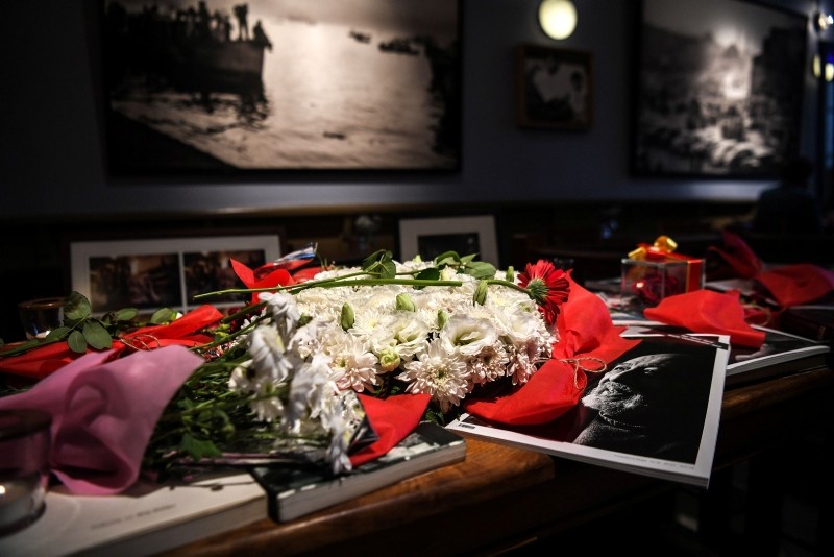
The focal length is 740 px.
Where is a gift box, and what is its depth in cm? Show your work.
Location: (658, 274)
Opposite edges: (620, 288), (701, 259)
Size in pixels = sqrt((701 - 620)**2 + (288 - 259)**2) = 86 px
Real size ~ 12.6 cm
Distance from the camera = focal length * real size / size in pixels = 740 * 12.6 / 86 = 108.4 cm
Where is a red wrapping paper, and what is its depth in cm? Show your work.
Location: (561, 373)
Opposite edges: (505, 421), (609, 313)
Size in pixels = sqrt((609 - 505)**2 + (421 - 313)**2) = 150 px
Real size ~ 15.4 cm
Distance from the camera = focal length * real size / size in pixels = 740 * 15.4 / 150 = 76.0 cm
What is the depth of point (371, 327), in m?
0.699
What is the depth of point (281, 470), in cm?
59.0
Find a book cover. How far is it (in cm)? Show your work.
Location: (637, 412)
Opposite edges: (451, 429), (722, 389)
Size in pixels = sqrt((722 - 451)**2 + (429 - 389)**2) = 274 px
Real size ~ 25.9 cm
Distance from the camera = focal length * real size / size in pixels = 740 * 25.9 / 274 = 69.9 cm
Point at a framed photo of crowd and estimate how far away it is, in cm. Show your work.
Location: (164, 270)
Opposite edges: (72, 279), (278, 256)
Size in pixels = sqrt((278 - 72)**2 + (279 - 256)**2) = 207 px
Real size ~ 42.5 cm
Distance from the camera = focal length * real size / size in pixels = 740 * 42.5 / 207 = 151.9 cm
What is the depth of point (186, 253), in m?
1.546
